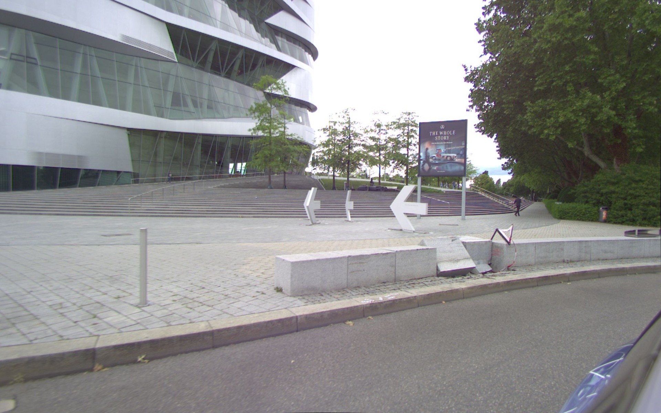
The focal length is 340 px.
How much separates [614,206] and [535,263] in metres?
20.9

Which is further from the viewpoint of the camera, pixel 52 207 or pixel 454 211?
pixel 454 211

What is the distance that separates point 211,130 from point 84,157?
18581mm

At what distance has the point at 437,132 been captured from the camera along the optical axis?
23.0m

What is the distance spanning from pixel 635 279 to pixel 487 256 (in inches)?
114

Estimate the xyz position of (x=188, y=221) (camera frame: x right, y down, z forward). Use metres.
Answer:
(-7.07, 0.92, 17.57)

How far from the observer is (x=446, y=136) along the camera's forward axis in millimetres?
22736

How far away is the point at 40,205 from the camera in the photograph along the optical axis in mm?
24957

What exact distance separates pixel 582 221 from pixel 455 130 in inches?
364

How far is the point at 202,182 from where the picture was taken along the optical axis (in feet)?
149

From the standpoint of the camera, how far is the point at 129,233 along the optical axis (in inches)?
441

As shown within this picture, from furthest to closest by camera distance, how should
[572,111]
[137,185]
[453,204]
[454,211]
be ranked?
[137,185], [453,204], [454,211], [572,111]

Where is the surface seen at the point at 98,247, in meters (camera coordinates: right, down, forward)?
(-5.38, 1.03, 8.08)

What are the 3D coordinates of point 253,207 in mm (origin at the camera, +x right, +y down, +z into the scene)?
(-5456, 317, 25715)

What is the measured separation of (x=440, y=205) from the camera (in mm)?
32425

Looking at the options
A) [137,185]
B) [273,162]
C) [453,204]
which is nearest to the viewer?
[453,204]

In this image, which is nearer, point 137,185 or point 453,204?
point 453,204

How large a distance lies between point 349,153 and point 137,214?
79.9 ft

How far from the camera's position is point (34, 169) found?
38.7 metres

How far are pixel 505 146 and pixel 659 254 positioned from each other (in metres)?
28.7

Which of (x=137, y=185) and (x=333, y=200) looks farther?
(x=137, y=185)

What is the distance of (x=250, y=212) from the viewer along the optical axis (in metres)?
23.6

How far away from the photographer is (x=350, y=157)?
38.5 metres
